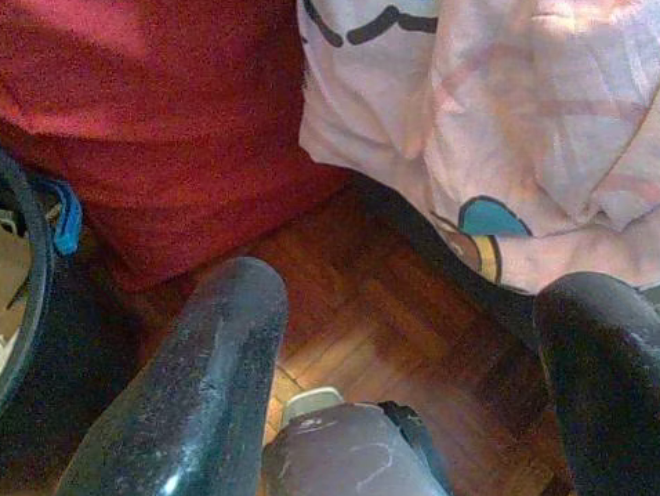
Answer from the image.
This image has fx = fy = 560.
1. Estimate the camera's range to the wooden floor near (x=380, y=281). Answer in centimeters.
Around 65.3 centimeters.
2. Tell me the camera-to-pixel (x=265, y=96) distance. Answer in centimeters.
Around 51.3 centimeters.
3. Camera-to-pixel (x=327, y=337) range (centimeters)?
Around 63.0 centimeters.
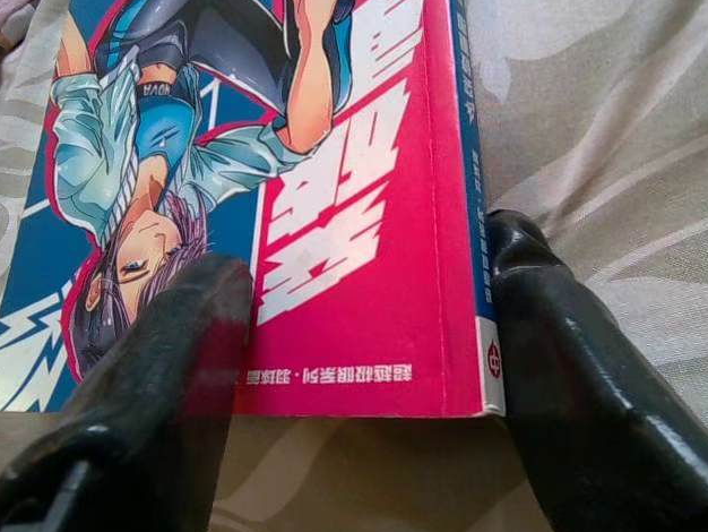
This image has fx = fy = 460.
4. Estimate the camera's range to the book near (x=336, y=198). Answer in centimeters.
Around 10.5 centimeters.
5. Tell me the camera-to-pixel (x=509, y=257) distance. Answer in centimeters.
Around 8.5 centimeters.
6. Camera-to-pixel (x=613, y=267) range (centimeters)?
Around 8.8 centimeters.
